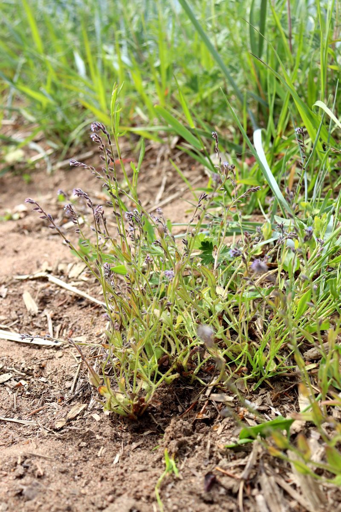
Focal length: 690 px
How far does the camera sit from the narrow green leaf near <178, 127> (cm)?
58.2
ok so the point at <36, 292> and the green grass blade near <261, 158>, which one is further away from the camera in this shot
point at <36, 292>
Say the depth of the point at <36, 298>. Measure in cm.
59.7
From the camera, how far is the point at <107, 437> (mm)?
461
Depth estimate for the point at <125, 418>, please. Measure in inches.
18.4
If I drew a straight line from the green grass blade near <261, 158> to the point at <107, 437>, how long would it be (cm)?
23.5
